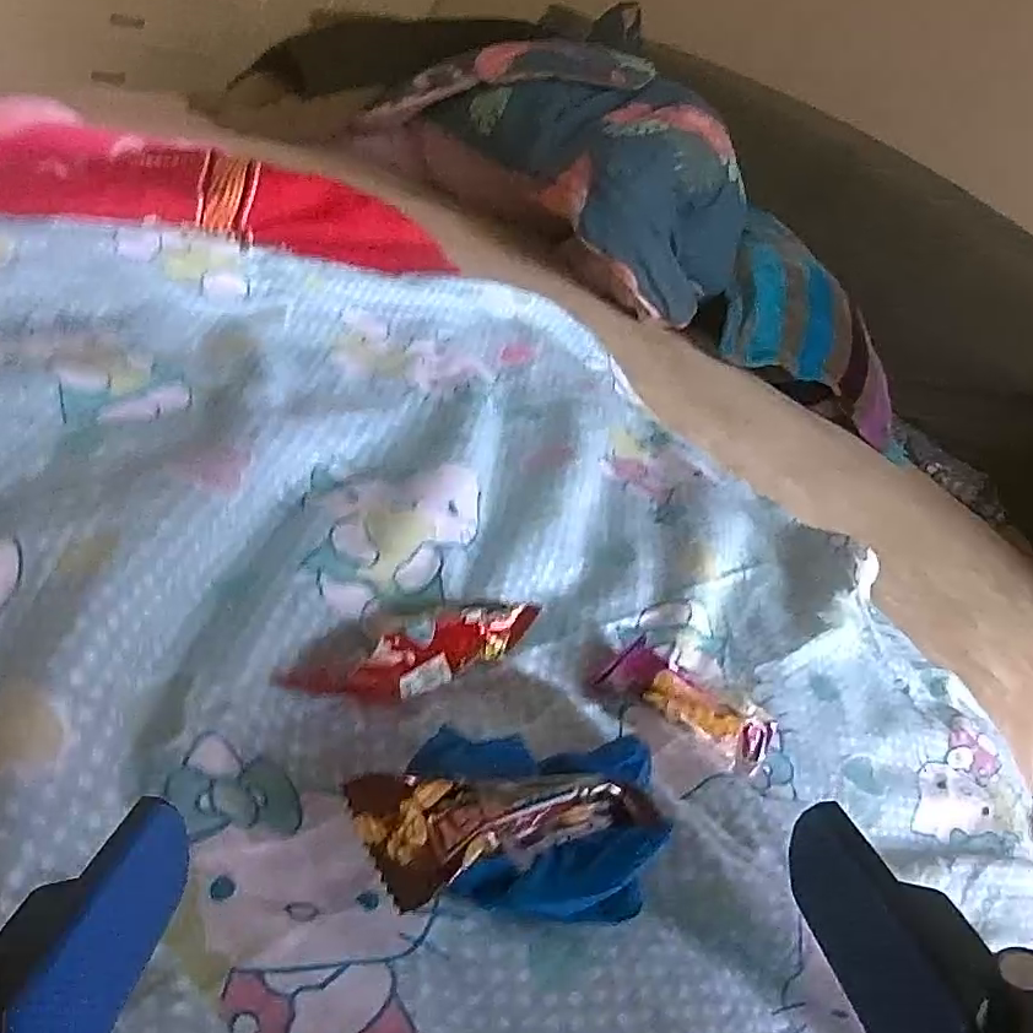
Q: In this gripper camera view, is the red snack wrapper seen at <399, 661> too wide to fit between fingers that open to 0.04 m?
A: no
Q: To reach the red snack wrapper seen at <399, 661>, which vertical direction in the picture must the brown foil wrapper seen at <426, 827> travel?
A: up
